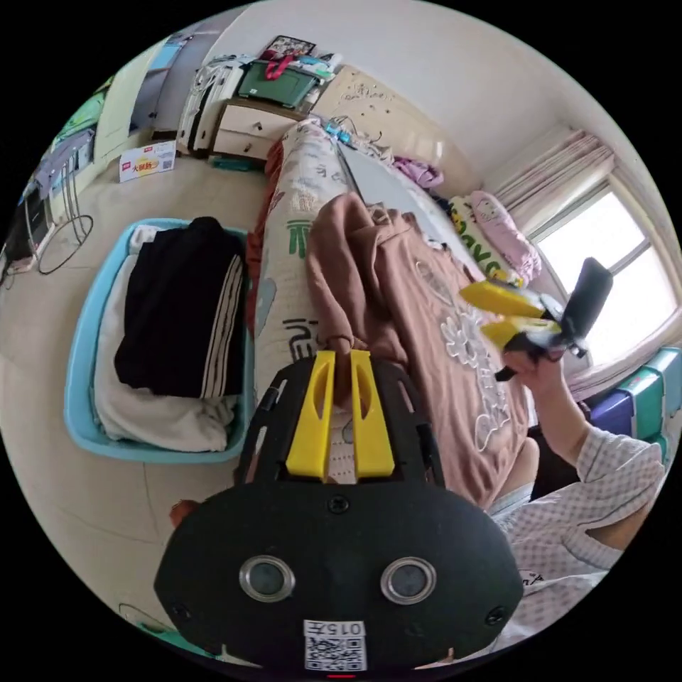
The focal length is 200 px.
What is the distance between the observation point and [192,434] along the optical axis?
272 millimetres

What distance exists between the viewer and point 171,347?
11.39 inches

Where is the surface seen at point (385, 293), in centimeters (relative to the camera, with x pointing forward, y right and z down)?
(27.6, 6.0, -7.7)

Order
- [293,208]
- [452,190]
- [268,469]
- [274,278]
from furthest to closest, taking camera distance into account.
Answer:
[452,190]
[293,208]
[274,278]
[268,469]

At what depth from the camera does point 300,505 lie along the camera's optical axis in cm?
4.5

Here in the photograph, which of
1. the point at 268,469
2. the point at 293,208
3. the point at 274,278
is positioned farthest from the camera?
the point at 293,208

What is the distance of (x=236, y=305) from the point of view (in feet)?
1.39

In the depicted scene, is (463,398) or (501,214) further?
(501,214)

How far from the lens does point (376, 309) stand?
269 millimetres

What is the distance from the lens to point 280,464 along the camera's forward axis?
0.06 metres

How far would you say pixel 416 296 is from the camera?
346mm

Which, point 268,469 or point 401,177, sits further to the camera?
point 401,177

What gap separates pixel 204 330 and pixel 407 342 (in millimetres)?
384

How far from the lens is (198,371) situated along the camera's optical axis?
12.86 inches

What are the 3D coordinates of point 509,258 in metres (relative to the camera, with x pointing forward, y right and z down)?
(1.087, 1.232, -0.660)

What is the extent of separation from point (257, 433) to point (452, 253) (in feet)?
2.67

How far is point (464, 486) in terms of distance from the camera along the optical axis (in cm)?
22.1

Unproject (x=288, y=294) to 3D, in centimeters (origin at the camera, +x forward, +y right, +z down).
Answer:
(24.4, -7.0, -6.8)

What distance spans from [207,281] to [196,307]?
2.90 inches

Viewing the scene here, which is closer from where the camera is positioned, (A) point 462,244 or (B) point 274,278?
(B) point 274,278

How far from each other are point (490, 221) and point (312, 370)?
1.93m

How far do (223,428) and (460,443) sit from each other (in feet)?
1.38
